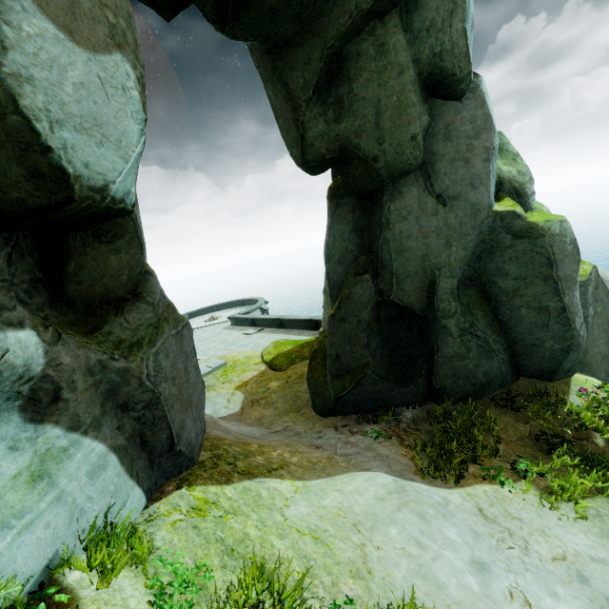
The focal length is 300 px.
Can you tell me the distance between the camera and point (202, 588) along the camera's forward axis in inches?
112

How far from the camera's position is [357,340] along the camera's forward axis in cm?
827

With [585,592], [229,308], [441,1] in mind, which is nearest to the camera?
[585,592]

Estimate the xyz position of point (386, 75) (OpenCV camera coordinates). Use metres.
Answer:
(1.69, -4.71, 6.27)

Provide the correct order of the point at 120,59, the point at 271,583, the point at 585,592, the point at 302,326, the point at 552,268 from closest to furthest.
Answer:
the point at 120,59 < the point at 271,583 < the point at 585,592 < the point at 552,268 < the point at 302,326

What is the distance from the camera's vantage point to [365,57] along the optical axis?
20.5 ft

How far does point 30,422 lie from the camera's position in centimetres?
274

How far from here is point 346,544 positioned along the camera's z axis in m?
3.99

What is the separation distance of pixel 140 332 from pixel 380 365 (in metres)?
6.24

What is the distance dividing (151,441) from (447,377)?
7031 mm

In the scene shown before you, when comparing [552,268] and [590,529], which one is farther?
[552,268]

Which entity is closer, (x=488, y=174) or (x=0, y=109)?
(x=0, y=109)

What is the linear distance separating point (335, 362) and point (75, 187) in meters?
7.25

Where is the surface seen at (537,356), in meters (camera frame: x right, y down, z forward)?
(6.00, 1.34, 7.85)

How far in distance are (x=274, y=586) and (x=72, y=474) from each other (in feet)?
7.56

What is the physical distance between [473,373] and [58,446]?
845 centimetres

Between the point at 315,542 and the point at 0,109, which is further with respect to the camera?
the point at 315,542

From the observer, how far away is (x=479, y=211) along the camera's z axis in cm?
741

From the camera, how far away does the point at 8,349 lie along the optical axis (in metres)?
2.49

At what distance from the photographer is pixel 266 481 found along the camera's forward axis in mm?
4770

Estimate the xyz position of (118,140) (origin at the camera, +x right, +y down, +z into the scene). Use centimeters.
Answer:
(-165, -146, 270)

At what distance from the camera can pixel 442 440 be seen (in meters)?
6.88

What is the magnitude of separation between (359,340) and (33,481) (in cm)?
683
